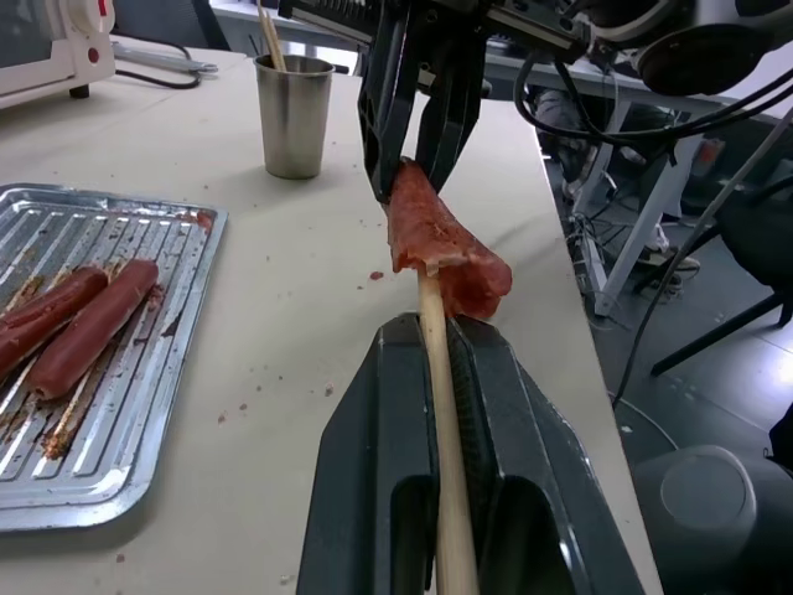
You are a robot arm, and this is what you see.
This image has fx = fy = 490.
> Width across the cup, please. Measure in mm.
53 mm
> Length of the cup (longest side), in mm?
101 mm
